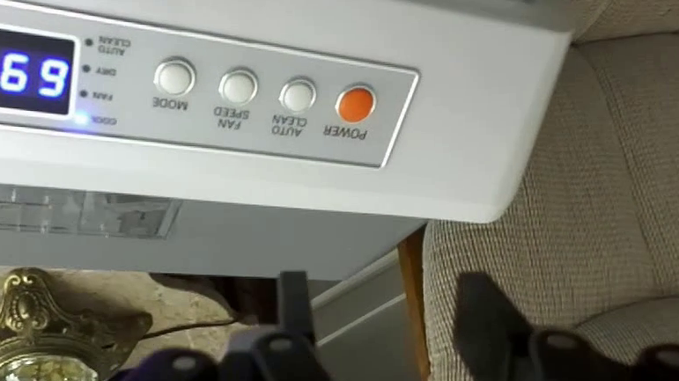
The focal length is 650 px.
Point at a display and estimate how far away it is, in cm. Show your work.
Position in the image: (13, 64)
Edges: (6, 109), (16, 30)
Span in pixels = √((16 − 6)² + (109 − 30)²) = 80 px
Real span ≈ 2.9 cm
Depth = focal length × real span ÷ span in pixels = 650 × 2.9 ÷ 80 = 23.6 cm
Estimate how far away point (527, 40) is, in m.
0.274
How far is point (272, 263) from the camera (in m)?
0.397
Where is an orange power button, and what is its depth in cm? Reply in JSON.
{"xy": [357, 98], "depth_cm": 27.1}
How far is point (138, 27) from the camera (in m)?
0.233
